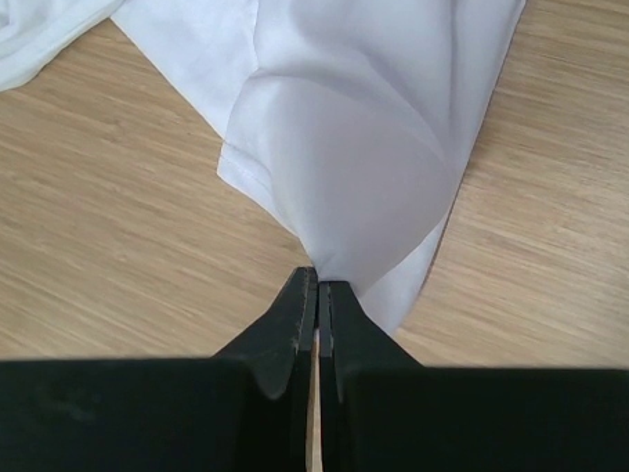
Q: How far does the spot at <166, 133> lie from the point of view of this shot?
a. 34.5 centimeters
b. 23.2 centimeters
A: a
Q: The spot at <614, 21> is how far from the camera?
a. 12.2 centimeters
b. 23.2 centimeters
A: b
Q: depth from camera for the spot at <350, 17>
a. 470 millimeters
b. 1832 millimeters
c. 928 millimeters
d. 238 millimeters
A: d
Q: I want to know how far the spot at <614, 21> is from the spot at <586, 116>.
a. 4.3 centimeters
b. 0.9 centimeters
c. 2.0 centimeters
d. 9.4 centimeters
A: a
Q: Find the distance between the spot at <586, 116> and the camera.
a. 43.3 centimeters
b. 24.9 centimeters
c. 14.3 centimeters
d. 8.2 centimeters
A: b
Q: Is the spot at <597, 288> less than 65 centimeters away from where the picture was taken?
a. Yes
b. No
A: a
